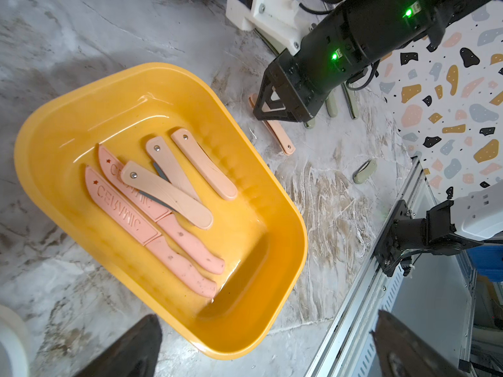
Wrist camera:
Prompt: The pink knife seen at (108,198) needs to end up where the yellow tub seen at (134,106) is; how far left/right, up/down and forward/back should it go by the camera's axes? (Unit: m)
Response: right 0.019 / up 0.084 / forward 0.009

Prompt: Is the yellow tub seen at (134,106) less than 0.3 m wide? True or false?
Response: True

